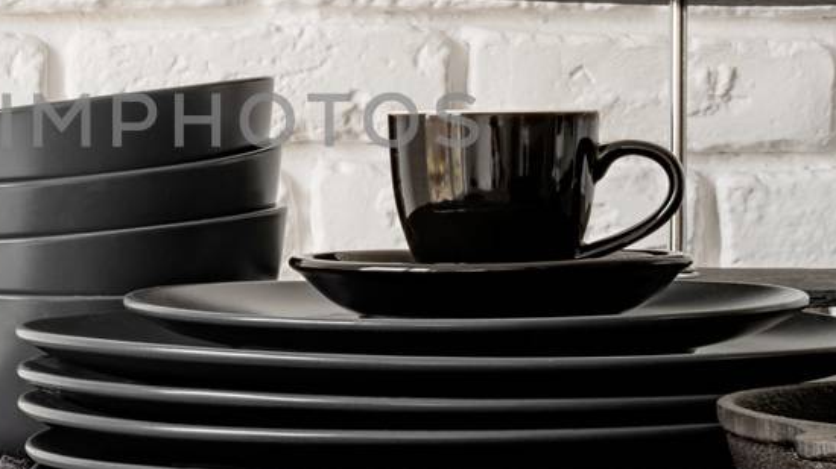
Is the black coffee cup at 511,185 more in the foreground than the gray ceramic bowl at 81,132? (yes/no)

yes

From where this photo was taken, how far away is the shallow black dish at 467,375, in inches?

Its depth is about 36.0in.

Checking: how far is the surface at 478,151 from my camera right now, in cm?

Around 97.4cm.

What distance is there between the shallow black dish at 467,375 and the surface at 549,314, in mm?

Best guess: 39mm.

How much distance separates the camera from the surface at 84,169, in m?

Depth: 1.128m.

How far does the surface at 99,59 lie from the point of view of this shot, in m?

1.492m.

